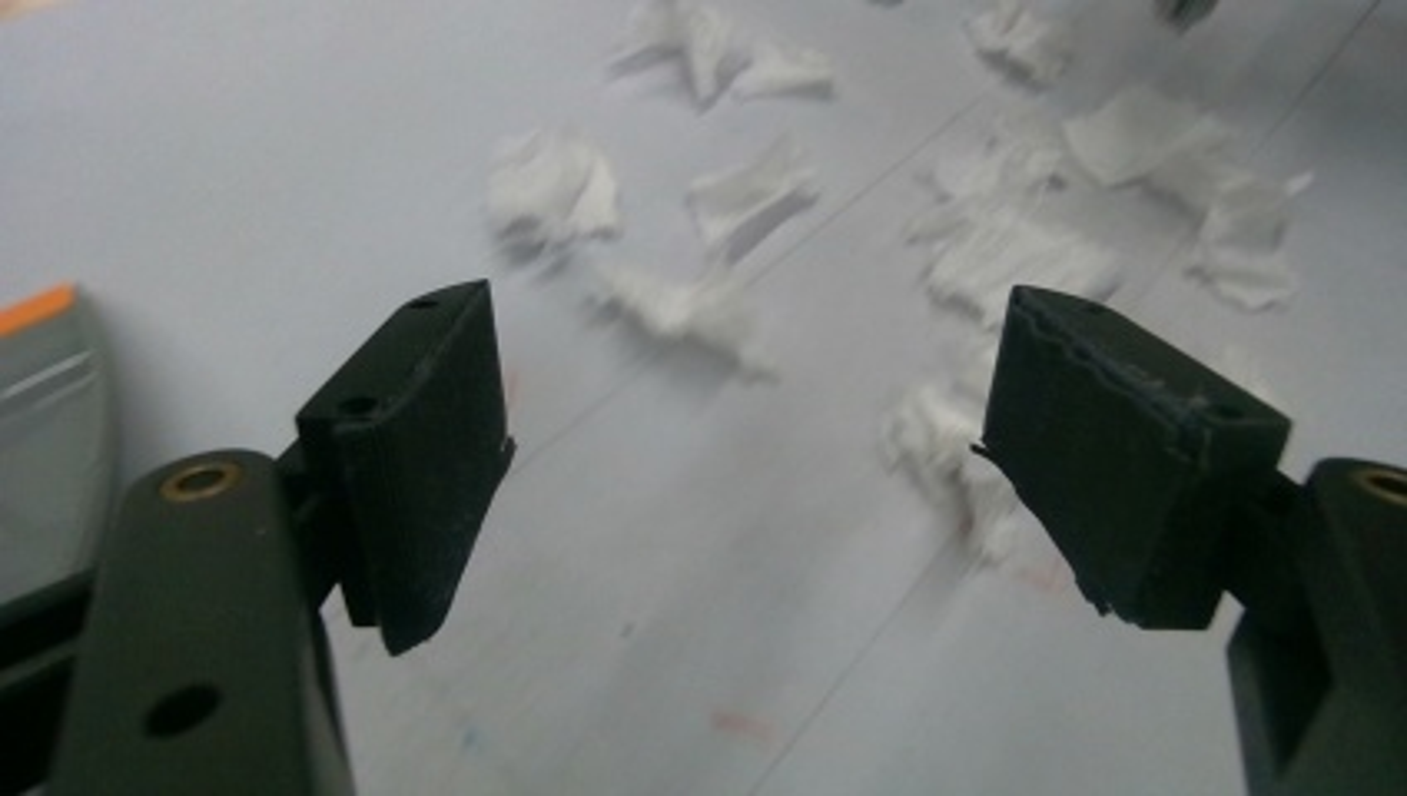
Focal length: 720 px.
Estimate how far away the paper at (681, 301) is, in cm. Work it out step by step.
Physical size ≈ 5.2 cm
Opposite edges: (597, 271), (753, 328)
Size in pixels = sqrt((753 - 597)^2 + (328 - 271)^2) = 166 px
Depth = focal length * physical size / size in pixels = 720 * 5.2 / 166 = 22.6 cm
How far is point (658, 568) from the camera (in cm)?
17.4
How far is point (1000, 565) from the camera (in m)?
0.177
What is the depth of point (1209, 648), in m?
0.168
